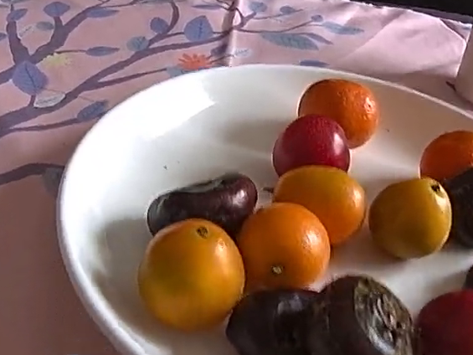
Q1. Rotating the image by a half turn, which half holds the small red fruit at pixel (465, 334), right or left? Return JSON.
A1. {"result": "left"}

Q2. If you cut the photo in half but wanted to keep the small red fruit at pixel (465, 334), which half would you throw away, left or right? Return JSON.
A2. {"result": "left"}

